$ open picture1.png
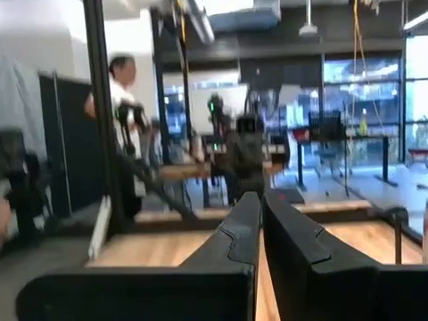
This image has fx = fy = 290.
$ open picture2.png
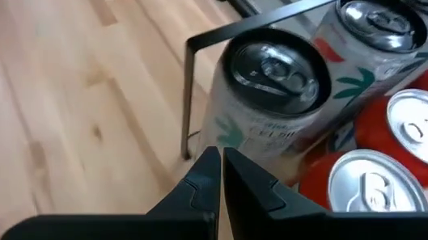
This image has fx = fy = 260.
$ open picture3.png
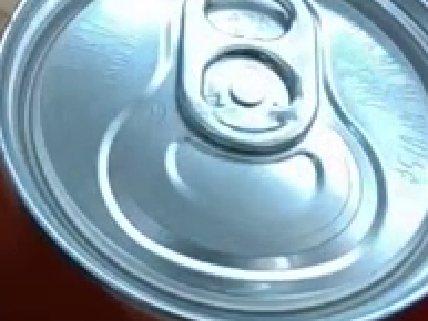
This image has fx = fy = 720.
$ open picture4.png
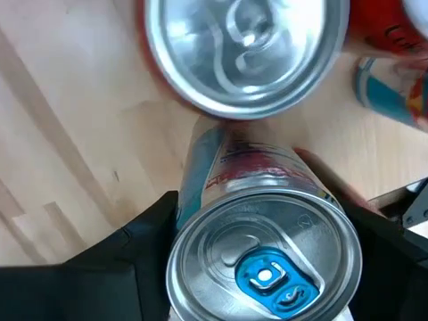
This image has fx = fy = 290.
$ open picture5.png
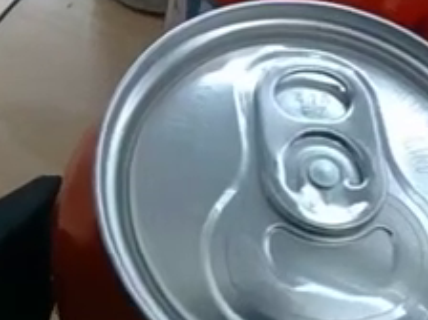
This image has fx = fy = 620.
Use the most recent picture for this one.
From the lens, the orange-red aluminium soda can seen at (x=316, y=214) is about 7 cm away.
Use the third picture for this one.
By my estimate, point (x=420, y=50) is 9 cm from the camera.
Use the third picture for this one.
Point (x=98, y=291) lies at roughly 7 cm from the camera.
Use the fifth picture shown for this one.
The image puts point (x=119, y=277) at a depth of 7 cm.
